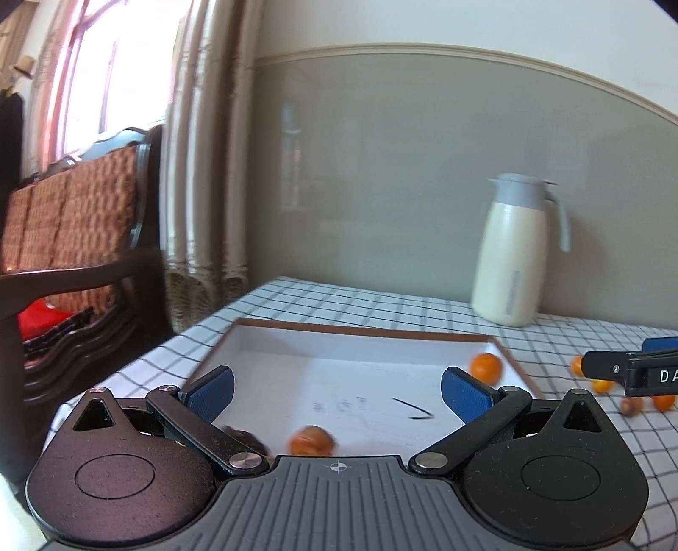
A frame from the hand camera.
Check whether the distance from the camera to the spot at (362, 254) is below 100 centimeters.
yes
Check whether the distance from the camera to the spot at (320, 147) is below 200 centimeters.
yes
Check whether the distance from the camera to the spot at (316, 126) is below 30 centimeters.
no
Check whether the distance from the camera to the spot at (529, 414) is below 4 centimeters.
no
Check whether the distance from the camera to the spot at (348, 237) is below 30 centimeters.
no
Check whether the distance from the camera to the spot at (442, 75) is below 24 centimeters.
no
